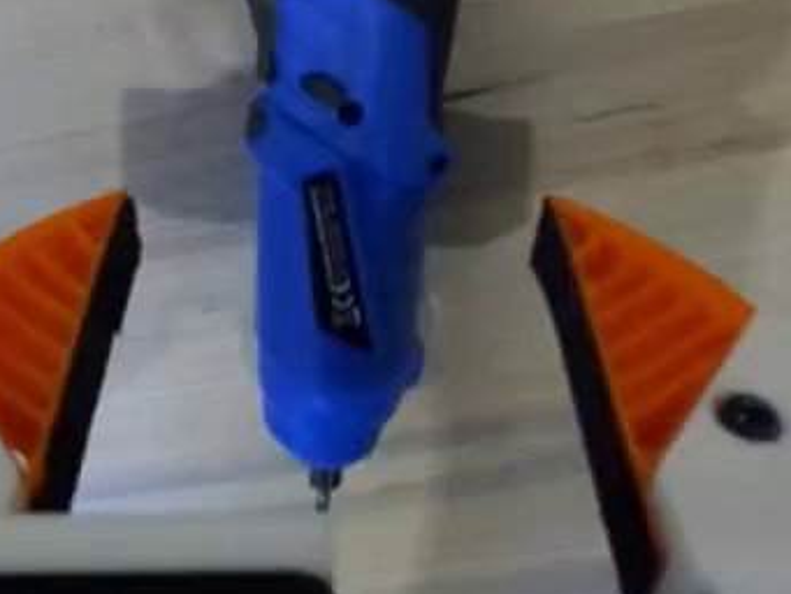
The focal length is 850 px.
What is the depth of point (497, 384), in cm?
28.5
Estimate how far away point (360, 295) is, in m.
0.226
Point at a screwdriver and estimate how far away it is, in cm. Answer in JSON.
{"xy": [349, 161], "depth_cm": 22.4}
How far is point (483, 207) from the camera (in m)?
0.266
